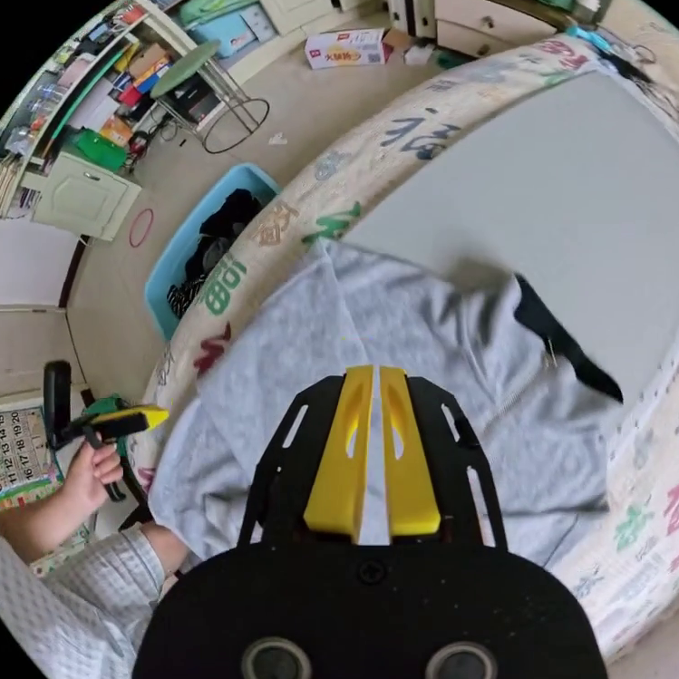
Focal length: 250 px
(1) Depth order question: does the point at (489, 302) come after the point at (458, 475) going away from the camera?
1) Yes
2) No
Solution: 1)
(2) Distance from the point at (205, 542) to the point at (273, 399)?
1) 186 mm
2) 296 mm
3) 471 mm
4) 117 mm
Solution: 2)
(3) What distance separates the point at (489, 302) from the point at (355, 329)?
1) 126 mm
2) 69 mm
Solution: 1)
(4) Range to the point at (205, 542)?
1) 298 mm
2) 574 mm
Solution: 1)
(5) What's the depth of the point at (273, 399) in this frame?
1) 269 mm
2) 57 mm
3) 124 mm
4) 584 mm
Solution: 1)
